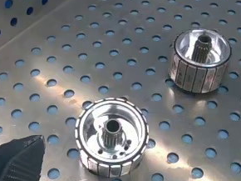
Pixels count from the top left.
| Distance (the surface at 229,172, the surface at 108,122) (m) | 0.082 |
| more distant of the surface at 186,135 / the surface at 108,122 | surface at 186,135 |
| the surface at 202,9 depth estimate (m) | 0.302 |
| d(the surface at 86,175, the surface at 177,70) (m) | 0.094 |
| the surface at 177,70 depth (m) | 0.228 |
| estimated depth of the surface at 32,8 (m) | 0.269 |
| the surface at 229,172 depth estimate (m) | 0.197 |
